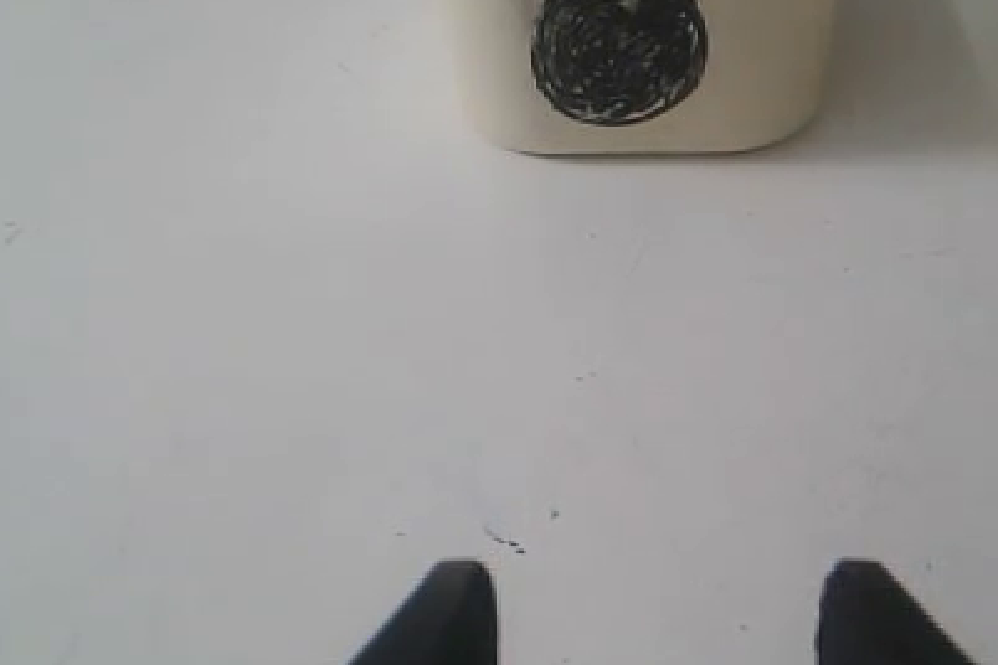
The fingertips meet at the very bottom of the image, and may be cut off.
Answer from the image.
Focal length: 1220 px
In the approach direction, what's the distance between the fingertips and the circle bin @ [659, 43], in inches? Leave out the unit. 14.4
